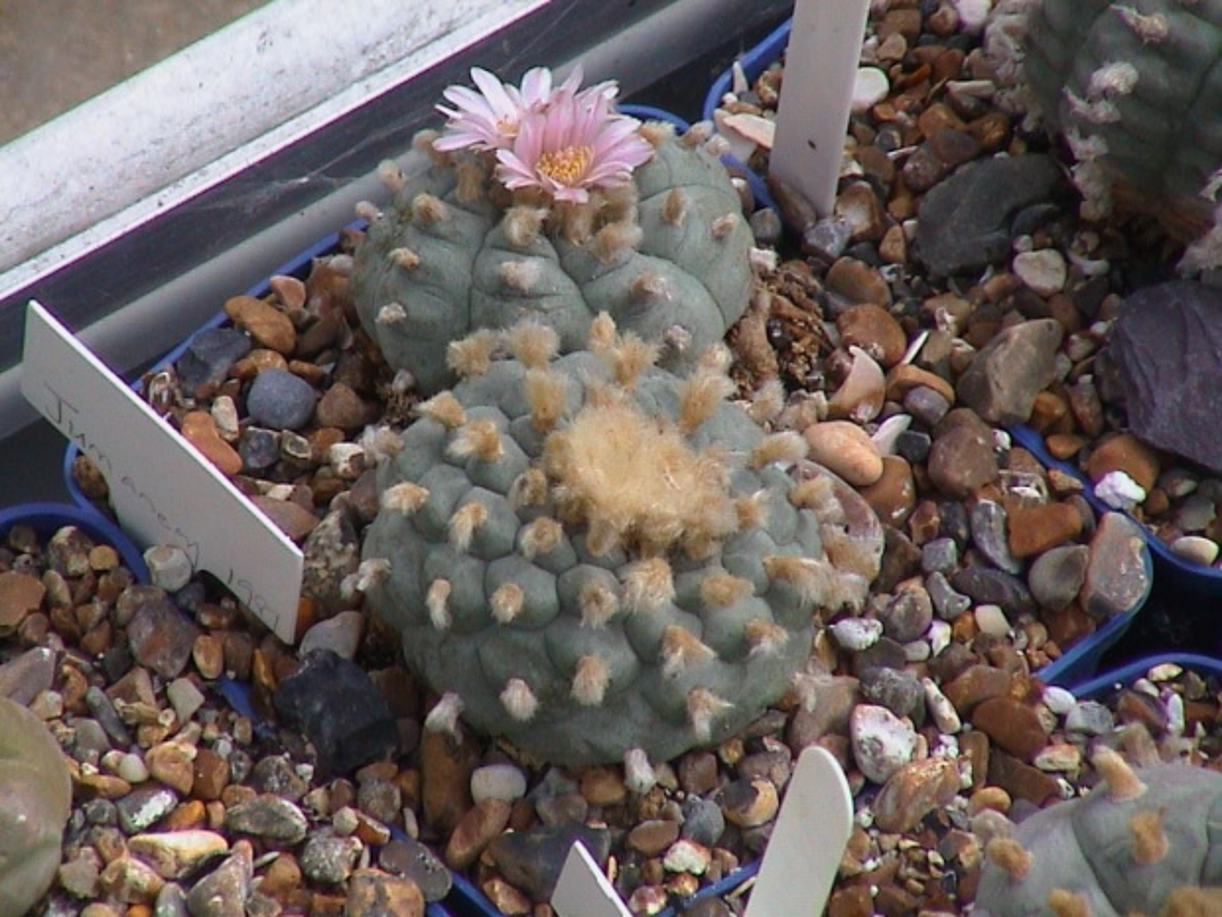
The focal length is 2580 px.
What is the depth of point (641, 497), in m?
0.362
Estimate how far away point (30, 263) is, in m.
0.459
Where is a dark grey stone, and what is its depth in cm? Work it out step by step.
Position in the image: (980, 210)
Opposite edges: (921, 259), (1049, 156)
Apparent size = √((1049 − 921)² + (259 − 156)²) = 164 px
True size ≈ 2.9 cm
Distance = focal length × true size / apparent size = 2580 × 2.9 / 164 = 45.6 cm
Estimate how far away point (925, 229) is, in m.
0.462
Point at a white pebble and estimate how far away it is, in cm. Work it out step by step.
Position in the image: (880, 742)
Opposite edges: (866, 705), (891, 774)
Apparent size = √((891 − 866)² + (774 − 705)²) = 73 px
True size ≈ 1.1 cm
Distance = focal length × true size / apparent size = 2580 × 1.1 / 73 = 38.9 cm
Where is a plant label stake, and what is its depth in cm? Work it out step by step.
Position in the image: (160, 476)
Opposite edges: (26, 310), (294, 637)
Apparent size = √((294 − 26)² + (637 − 310)²) = 423 px
True size ≈ 6.5 cm
Distance = focal length × true size / apparent size = 2580 × 6.5 / 423 = 39.6 cm
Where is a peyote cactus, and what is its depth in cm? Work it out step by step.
Position in the image: (606, 549)
Opposite edges: (381, 509), (862, 596)
Apparent size = √((862 − 381)² + (596 − 509)²) = 489 px
True size ≈ 7.0 cm
Distance = focal length × true size / apparent size = 2580 × 7.0 / 489 = 36.9 cm
